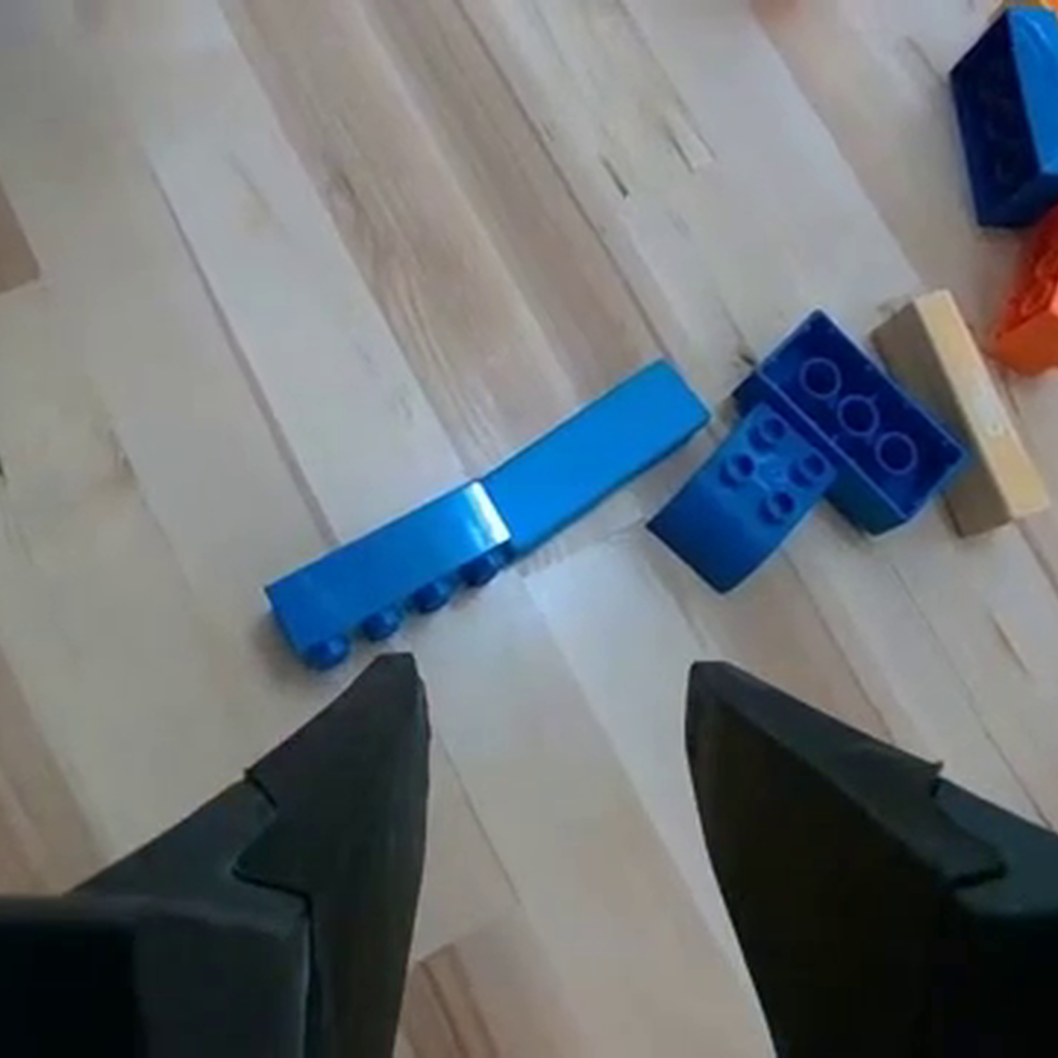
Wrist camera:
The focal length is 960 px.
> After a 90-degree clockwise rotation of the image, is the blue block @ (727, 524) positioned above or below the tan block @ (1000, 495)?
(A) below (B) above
(B)
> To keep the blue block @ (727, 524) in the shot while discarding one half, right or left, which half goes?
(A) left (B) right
(A)
